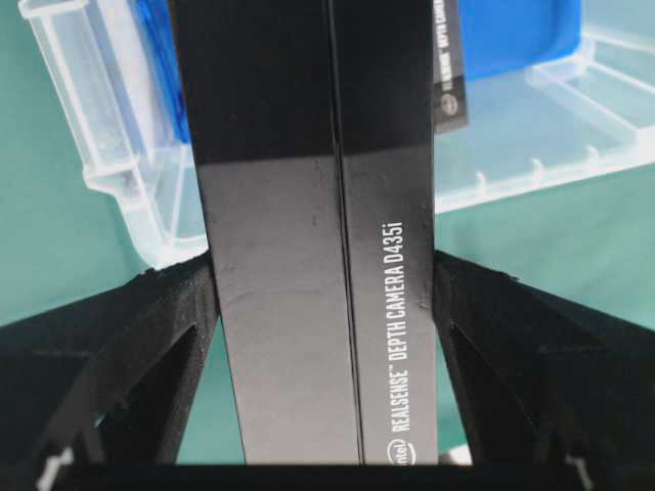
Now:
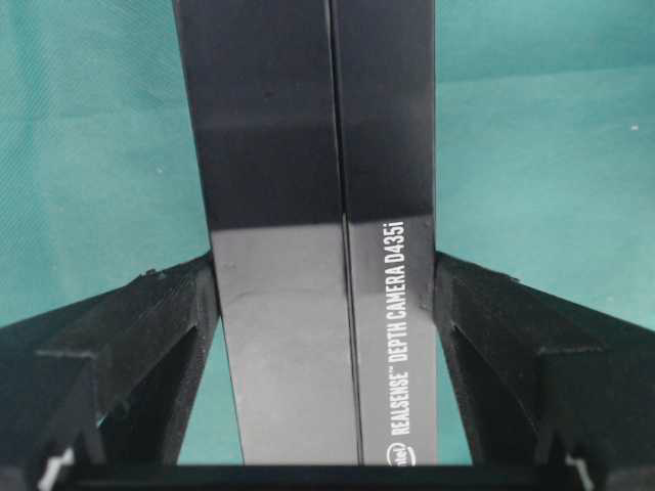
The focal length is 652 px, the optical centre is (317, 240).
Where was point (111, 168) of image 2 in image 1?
hidden
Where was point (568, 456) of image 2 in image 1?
on the gripper
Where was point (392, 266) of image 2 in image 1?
moved
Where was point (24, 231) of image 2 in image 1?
hidden
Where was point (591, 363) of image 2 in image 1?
on the gripper
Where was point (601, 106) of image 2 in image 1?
hidden
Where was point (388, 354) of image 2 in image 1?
moved
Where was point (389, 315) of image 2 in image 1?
moved
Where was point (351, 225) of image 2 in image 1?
moved
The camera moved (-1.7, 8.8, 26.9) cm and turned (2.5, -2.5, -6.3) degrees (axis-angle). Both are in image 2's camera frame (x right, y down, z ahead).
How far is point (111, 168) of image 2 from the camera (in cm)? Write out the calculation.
Match in image 1: hidden, so can't triangulate
Estimated depth ≈ 25.0 cm
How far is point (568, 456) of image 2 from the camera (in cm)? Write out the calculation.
Match in image 1: it moves with the camera, so can't triangulate
Estimated depth ≈ 9.2 cm
